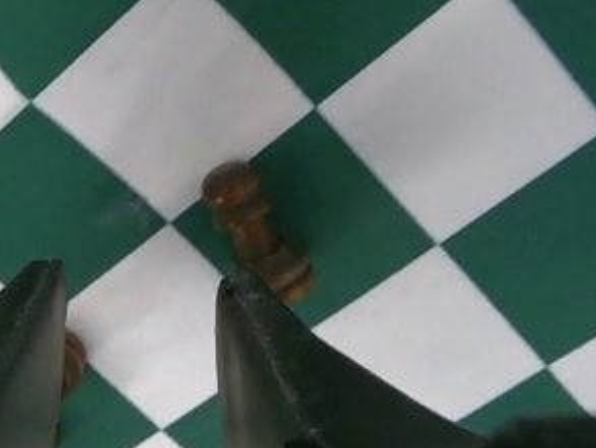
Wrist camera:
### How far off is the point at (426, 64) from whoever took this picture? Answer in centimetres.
16.1

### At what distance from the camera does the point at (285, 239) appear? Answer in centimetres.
17.3

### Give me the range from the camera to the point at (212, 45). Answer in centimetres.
15.8

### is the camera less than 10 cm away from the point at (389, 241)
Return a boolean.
False

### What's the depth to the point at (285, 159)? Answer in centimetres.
16.9

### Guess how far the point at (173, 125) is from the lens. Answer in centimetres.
16.5

